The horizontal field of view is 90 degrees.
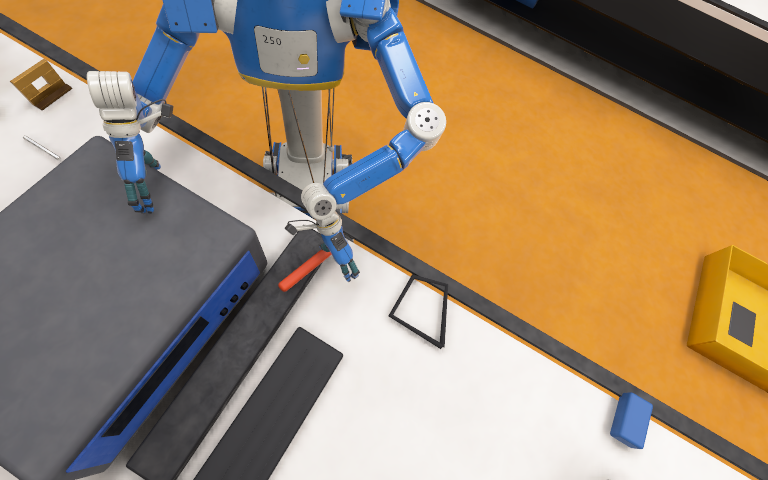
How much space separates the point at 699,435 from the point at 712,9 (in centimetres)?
219.7

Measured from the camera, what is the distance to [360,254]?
1194 millimetres

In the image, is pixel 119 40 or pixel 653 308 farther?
pixel 119 40

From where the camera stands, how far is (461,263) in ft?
6.83

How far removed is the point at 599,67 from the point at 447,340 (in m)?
2.76

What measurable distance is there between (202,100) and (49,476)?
6.810 feet

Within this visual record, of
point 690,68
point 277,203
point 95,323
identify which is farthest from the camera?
point 690,68

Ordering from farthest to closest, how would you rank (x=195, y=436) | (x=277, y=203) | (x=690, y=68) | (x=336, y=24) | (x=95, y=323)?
(x=690, y=68)
(x=277, y=203)
(x=336, y=24)
(x=195, y=436)
(x=95, y=323)

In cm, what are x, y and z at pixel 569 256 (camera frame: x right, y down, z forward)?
(104.8, 9.3, 218.6)

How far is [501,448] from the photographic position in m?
1.03

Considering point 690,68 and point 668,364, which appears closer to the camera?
point 668,364

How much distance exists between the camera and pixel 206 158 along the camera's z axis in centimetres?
125.8

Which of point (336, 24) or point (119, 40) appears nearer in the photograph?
point (336, 24)

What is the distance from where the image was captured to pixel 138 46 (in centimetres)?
238.3

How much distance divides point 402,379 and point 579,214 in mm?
1759

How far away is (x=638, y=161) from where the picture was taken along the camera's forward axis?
2546 mm

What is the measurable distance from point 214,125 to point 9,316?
1671mm

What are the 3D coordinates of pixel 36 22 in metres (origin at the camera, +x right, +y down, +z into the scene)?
(-2.115, -1.324, 2.354)

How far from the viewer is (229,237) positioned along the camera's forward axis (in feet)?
2.99

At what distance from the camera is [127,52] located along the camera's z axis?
2.35 m

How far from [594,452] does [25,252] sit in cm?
147.2

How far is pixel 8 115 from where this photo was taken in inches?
48.30

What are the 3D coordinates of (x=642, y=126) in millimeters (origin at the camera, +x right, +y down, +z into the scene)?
(1792, -787, 2682)
